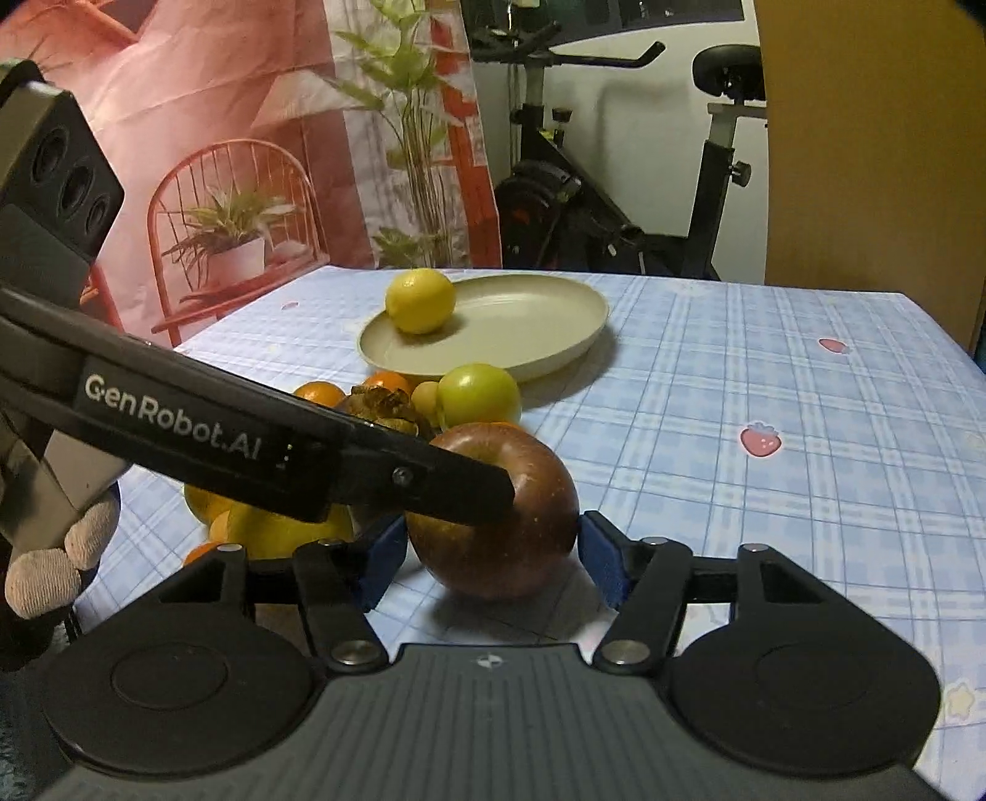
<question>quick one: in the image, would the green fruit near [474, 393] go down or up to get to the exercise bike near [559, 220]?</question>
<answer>up</answer>
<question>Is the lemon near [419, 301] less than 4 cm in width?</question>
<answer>no</answer>
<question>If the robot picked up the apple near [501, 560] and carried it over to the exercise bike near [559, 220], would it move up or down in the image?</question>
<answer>up</answer>
